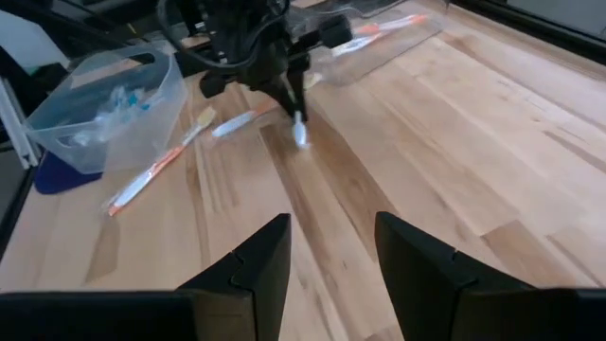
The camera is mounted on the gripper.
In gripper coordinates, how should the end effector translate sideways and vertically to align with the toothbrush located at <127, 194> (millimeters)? left: 226 / down: 97
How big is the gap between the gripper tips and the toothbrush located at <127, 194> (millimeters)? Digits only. 336
